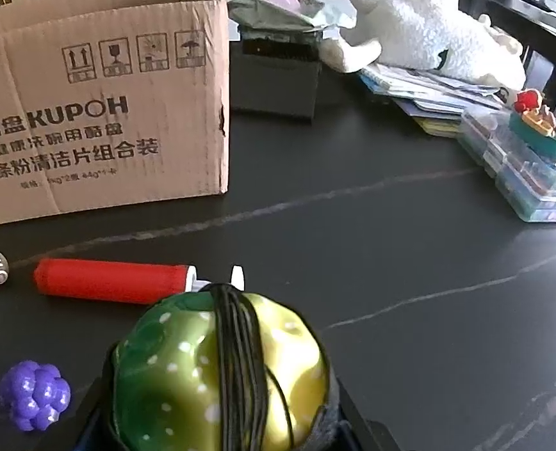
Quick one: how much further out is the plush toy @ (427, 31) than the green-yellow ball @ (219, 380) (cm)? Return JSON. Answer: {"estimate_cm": 35.9}
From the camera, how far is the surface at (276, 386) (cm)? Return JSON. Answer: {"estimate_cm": 7.6}
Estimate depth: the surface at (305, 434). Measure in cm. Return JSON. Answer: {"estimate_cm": 7.6}
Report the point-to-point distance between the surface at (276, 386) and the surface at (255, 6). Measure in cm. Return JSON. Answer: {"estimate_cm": 45.2}
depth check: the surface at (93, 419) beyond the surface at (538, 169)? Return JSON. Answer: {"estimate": false}
